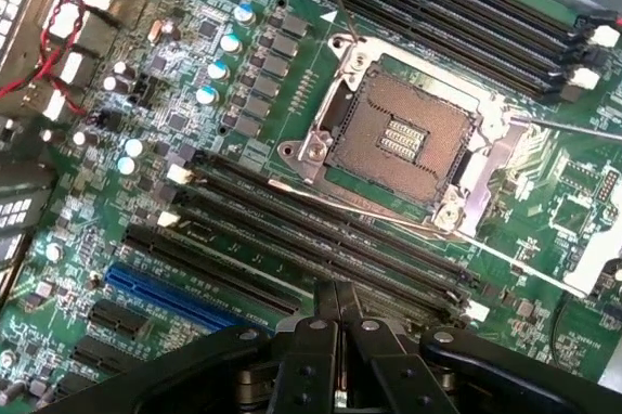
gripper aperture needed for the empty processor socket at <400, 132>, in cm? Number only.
5.9

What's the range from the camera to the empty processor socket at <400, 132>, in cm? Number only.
20.4

